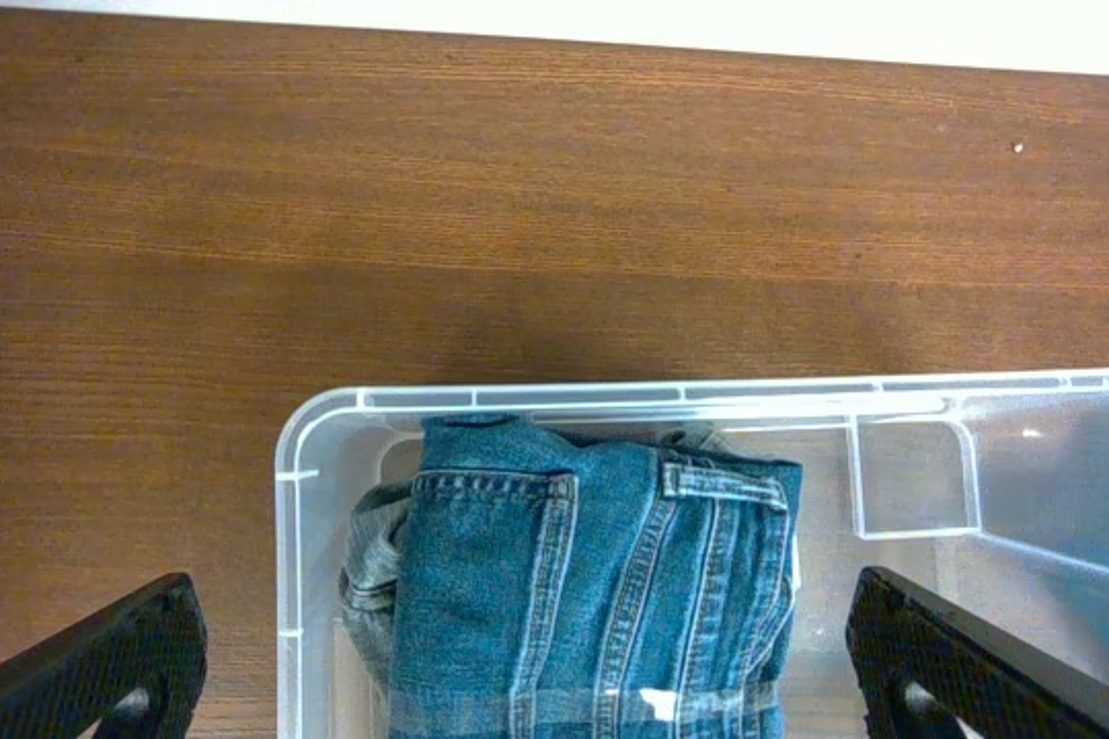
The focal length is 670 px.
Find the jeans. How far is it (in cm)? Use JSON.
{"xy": [567, 571], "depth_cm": 26.7}
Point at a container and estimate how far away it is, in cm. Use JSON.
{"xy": [997, 481], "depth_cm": 40.9}
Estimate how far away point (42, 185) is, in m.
0.387
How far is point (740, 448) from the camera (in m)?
0.395
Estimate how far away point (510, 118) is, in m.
0.411
